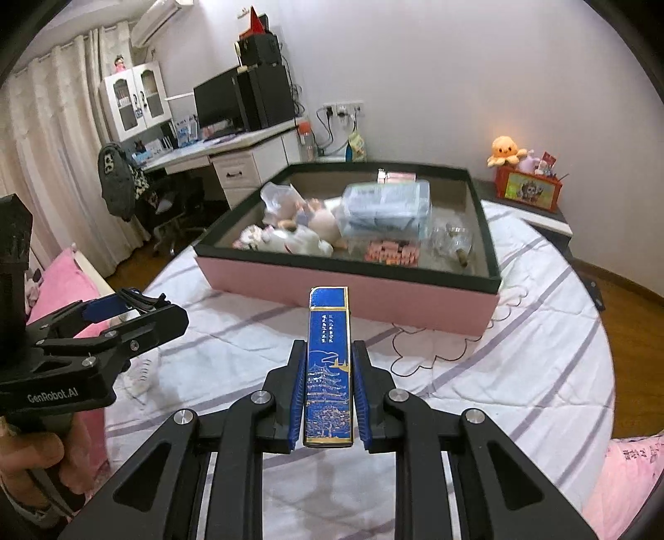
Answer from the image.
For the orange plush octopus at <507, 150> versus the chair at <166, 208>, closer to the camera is the orange plush octopus.
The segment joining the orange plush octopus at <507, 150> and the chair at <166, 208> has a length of 2.096 m.
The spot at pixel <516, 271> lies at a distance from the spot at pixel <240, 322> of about 0.285 m.
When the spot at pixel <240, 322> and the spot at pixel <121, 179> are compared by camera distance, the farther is the spot at pixel <121, 179>.
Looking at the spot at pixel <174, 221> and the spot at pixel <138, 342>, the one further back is the spot at pixel <174, 221>.
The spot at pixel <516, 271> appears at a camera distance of 0.216 m.
